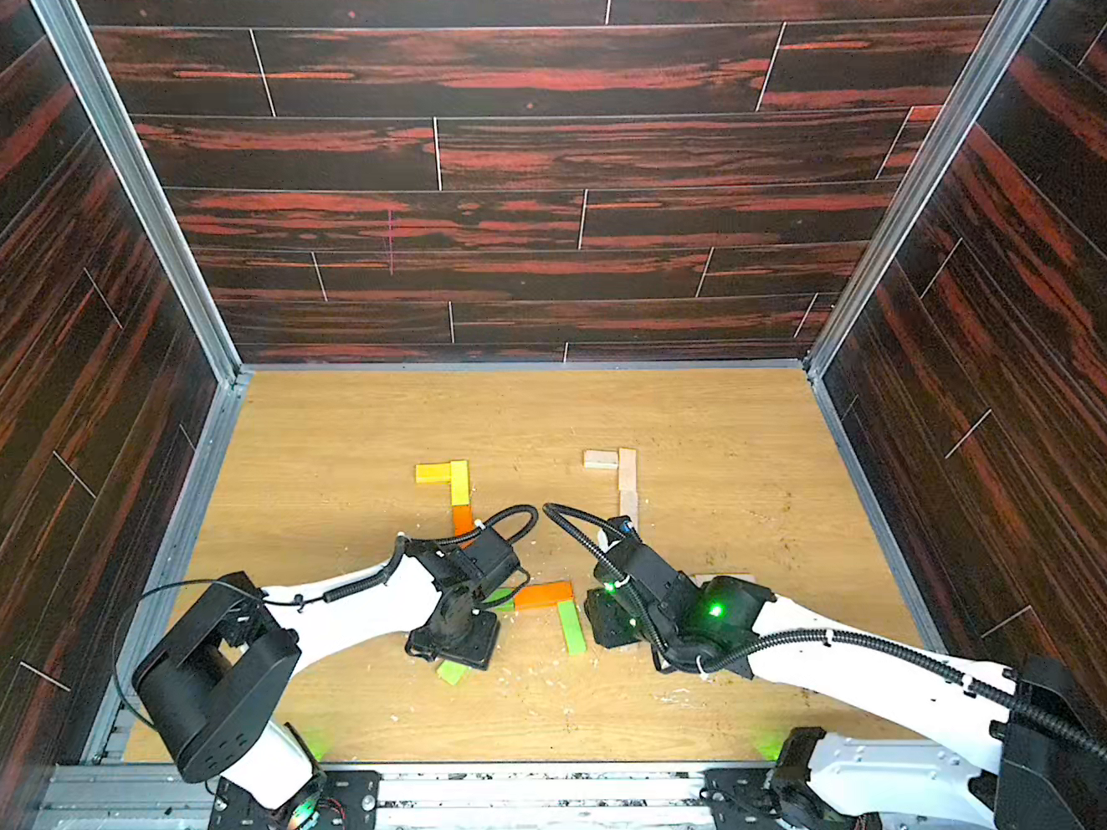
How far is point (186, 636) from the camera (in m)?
0.46
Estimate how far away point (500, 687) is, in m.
0.84
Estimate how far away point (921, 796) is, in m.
0.52
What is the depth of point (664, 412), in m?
1.15
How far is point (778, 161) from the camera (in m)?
0.91
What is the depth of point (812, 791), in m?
0.62
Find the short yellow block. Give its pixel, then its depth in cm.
(428, 474), 103.5 cm
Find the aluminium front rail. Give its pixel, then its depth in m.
(435, 819), 0.740 m
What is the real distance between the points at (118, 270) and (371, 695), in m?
0.72
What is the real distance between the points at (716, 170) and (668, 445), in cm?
45.3
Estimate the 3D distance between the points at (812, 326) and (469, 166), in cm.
72.7
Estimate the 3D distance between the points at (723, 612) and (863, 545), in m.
0.56
